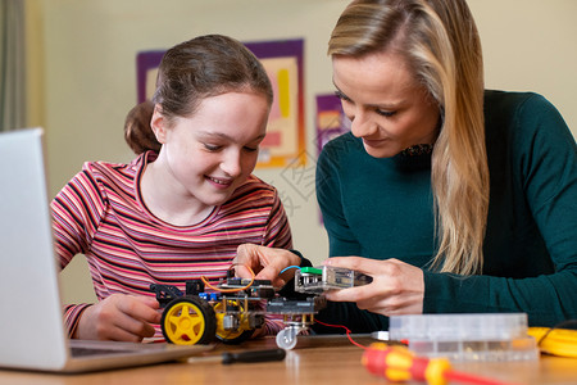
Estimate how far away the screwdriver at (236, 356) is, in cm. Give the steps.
Edge pixels: (185, 361), (286, 354)
True size across the view ~ 13.3 cm
Size in pixels = sqrt((286 - 185)**2 + (361 - 354)**2) = 101 px
Focal length ~ 670 px
Depth = focal length * true size / size in pixels = 670 * 13.3 / 101 = 88.2 cm
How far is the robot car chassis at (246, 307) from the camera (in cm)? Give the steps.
Edge pixels: (153, 290), (368, 279)
True size across the view ~ 34.2 cm
Size in pixels = sqrt((368 - 153)**2 + (290 - 279)**2) = 215 px
Depth = focal length * true size / size in pixels = 670 * 34.2 / 215 = 106.6 cm
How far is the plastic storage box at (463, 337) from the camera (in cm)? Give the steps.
Edge pixels: (389, 338), (533, 337)
True size across the view ~ 17.1 cm
Size in pixels = sqrt((533 - 389)**2 + (338 - 337)**2) = 144 px
Depth = focal length * true size / size in pixels = 670 * 17.1 / 144 = 79.6 cm
